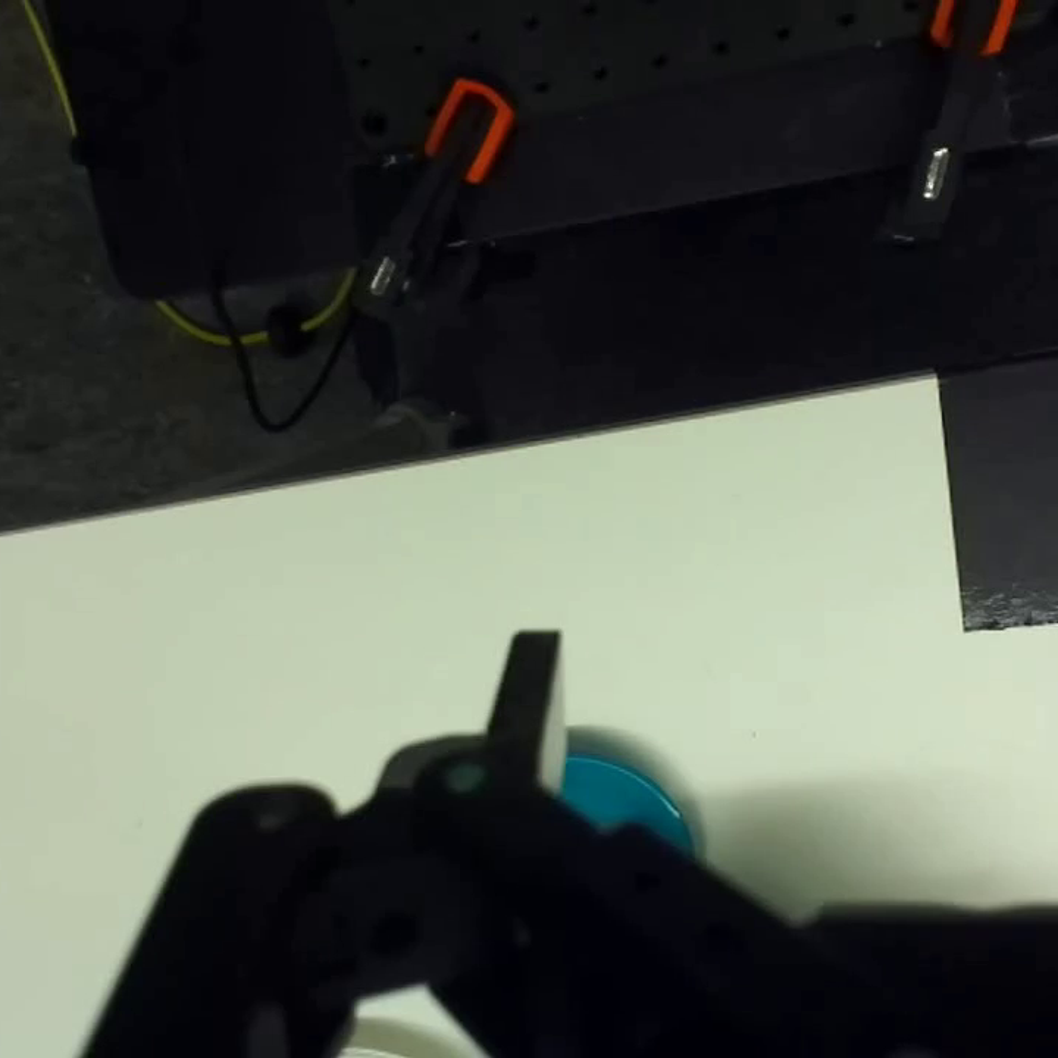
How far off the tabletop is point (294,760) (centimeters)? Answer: 0.0 centimetres
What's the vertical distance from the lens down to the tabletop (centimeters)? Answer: 43.8 centimetres
